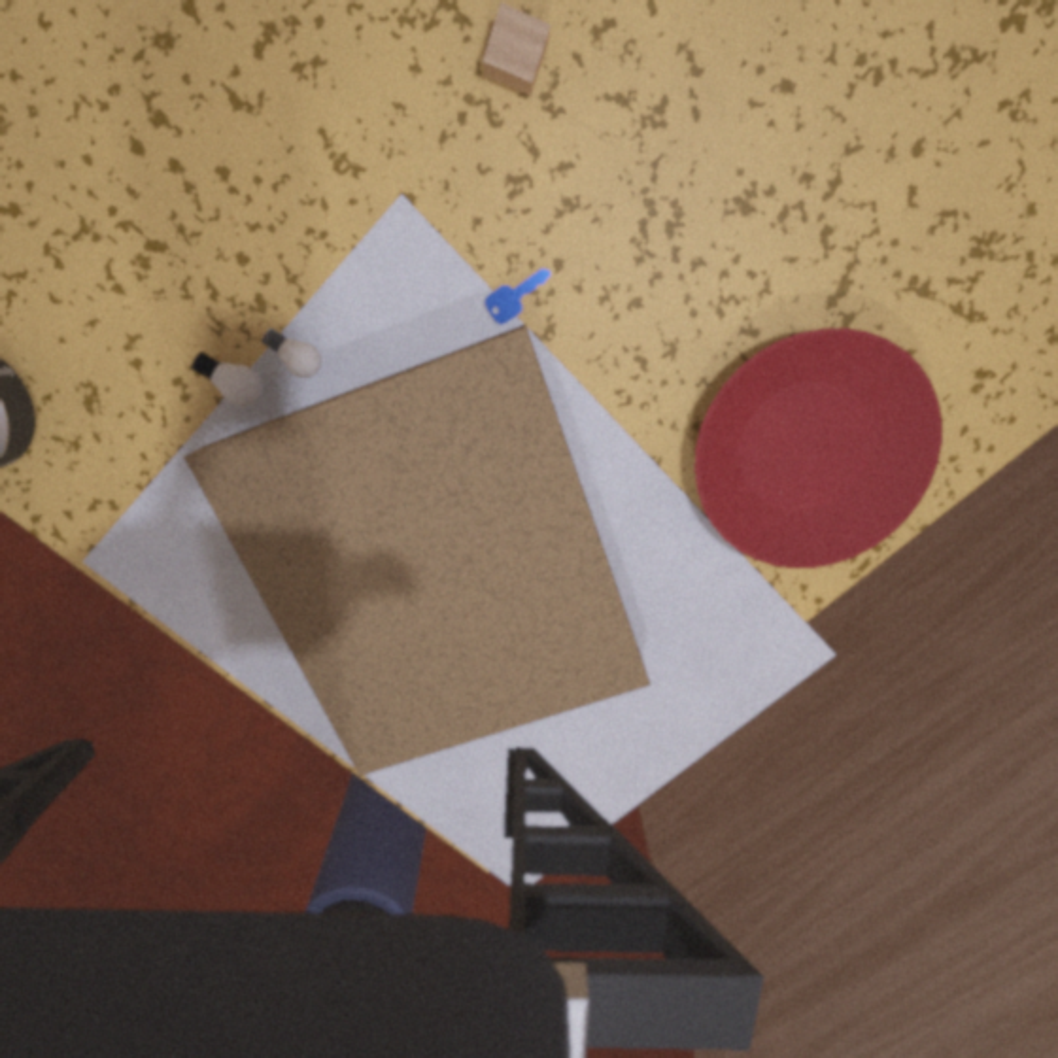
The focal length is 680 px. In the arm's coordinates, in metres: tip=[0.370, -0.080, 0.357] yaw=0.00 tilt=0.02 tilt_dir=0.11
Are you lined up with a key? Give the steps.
Key: pixel (512, 297)
Going straight down, the gripper lands at: (441, 448)
Error right in the picture ≈ 0.042 m
Error up in the picture ≈ 0.088 m
Picture right, in the arm's axes = (cos(yaw), sin(yaw)) = (cos(0.00), sin(0.00)) = (1.000, 0.000)
Picture up, in the arm's axes = (-sin(yaw), cos(yaw)) = (0.000, 1.000)
Move = error right × picture right + error up × picture up = 0.042 × (1.000, 0.000) + 0.088 × (0.000, 1.000) = (0.042, 0.088) m
Target = tip + move = (0.370, -0.080) + (0.042, 0.088) = (0.412, 0.008) m
Distance to move = √(0.042² + 0.088²) = 0.098 m
Lined up (within 0.02 m)? 0.098 ≥ 0.02, so no
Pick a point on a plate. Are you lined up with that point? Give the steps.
Plate: pixel (819, 448)
Going straight down, the gripper lands at: (441, 448)
Error right in the picture ≈ 0.247 m
Error up in the picture ≈ -0.003 m
Picture right, in the arm's axes = (cos(yaw), sin(yaw)) = (cos(0.00), sin(0.00)) = (1.000, 0.000)
Picture up, in the arm's axes = (-sin(yaw), cos(yaw)) = (0.000, 1.000)
Move = error right × picture right + error up × picture up = 0.247 × (1.000, 0.000) + (-0.003) × (0.000, 1.000) = (0.247, -0.003) m
Target = tip + move = (0.370, -0.080) + (0.247, -0.003) = (0.617, -0.083) m
Distance to move = √(0.247² + (-0.003)²) = 0.247 m
Lined up (within 0.02 m)? 0.247 ≥ 0.02, so no
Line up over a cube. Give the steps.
Cube: pixel (516, 48)
Going straight down, the gripper lands at: (441, 448)
Error right in the picture ≈ 0.042 m
Error up in the picture ≈ 0.212 m
Picture right, in the arm's axes = (cos(yaw), sin(yaw)) = (cos(0.00), sin(0.00)) = (1.000, 0.000)
Picture up, in the arm's axes = (-sin(yaw), cos(yaw)) = (0.000, 1.000)
Move = error right × picture right + error up × picture up = 0.042 × (1.000, 0.000) + 0.212 × (0.000, 1.000) = (0.042, 0.212) m
Target = tip + move = (0.370, -0.080) + (0.042, 0.212) = (0.412, 0.132) m
Distance to move = √(0.042² + 0.212²) = 0.216 m
Already lined up (within 0.02 m)? 0.216 ≥ 0.02, so no
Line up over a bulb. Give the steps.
Bulb: pixel (293, 354)
Going straight down, the gripper lands at: (441, 448)
Error right in the picture ≈ -0.090 m
Error up in the picture ≈ 0.053 m
Picture right, in the arm's axes = (cos(yaw), sin(yaw)) = (cos(0.00), sin(0.00)) = (1.000, 0.000)
Picture up, in the arm's axes = (-sin(yaw), cos(yaw)) = (0.000, 1.000)
Move = error right × picture right + error up × picture up = -0.090 × (1.000, 0.000) + 0.053 × (0.000, 1.000) = (-0.090, 0.053) m
Target = tip + move = (0.370, -0.080) + (-0.090, 0.053) = (0.280, -0.027) m
Distance to move = √((-0.090)² + 0.053²) = 0.104 m
Already lined up (within 0.02 m)? 0.104 ≥ 0.02, so no
